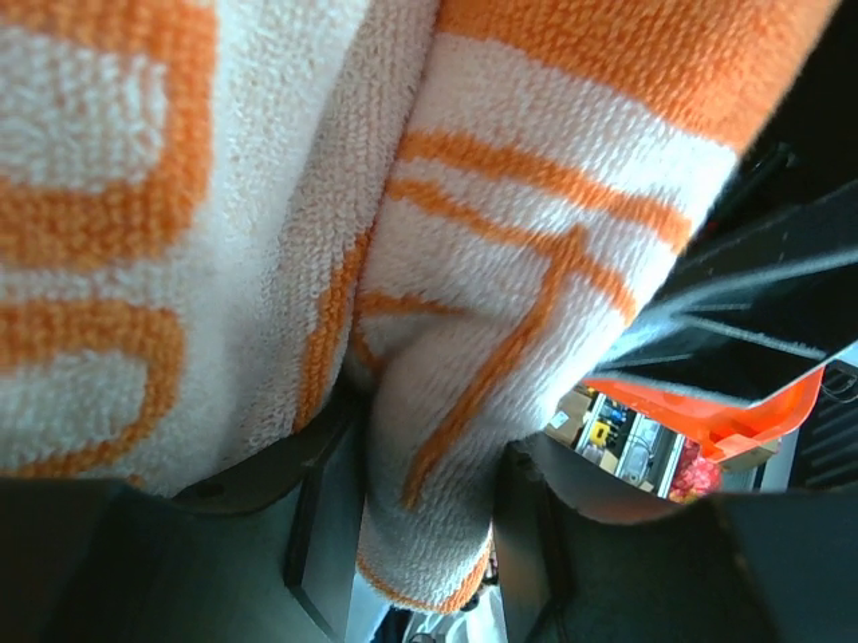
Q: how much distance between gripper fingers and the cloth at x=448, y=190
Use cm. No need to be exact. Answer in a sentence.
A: The gap is 7 cm.
